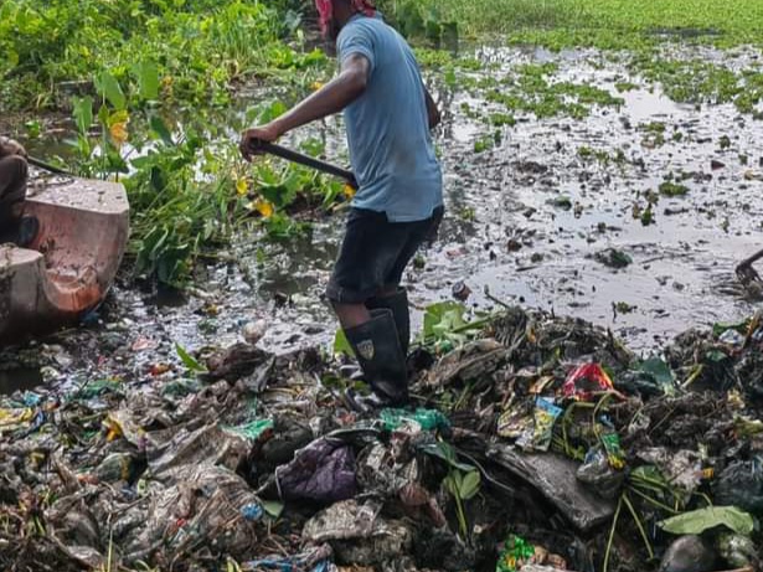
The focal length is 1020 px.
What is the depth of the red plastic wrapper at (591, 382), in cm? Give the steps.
Edge pixels: (561, 387), (614, 387)
True span: about 20.8 cm
Span in pixels = 614 - 561 = 53 px
Distance from the camera = focal length * true span / span in pixels = 1020 * 20.8 / 53 = 400.3 cm
